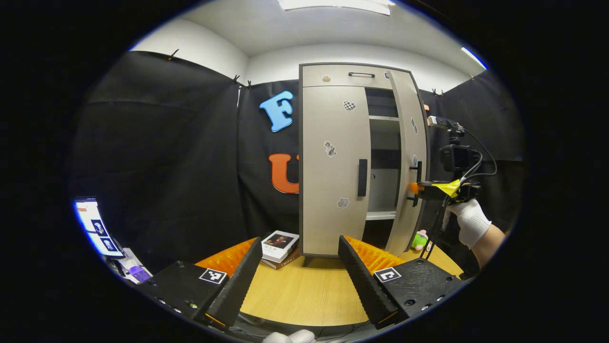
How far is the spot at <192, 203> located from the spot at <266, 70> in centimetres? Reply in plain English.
approx 141.9 centimetres
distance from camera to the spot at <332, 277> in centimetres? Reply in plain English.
Around 54.0 centimetres.
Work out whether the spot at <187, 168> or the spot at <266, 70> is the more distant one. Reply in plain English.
Farther: the spot at <266, 70>
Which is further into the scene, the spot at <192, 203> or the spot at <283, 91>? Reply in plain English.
The spot at <283, 91>, by depth.
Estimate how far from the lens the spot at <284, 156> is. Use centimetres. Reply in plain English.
104.7 centimetres from the camera.
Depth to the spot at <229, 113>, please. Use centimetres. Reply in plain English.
About 88.6 centimetres.
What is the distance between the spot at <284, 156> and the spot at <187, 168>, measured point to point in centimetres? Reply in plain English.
I get 63.9 centimetres.
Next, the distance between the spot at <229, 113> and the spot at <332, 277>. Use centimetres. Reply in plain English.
I get 125.0 centimetres.
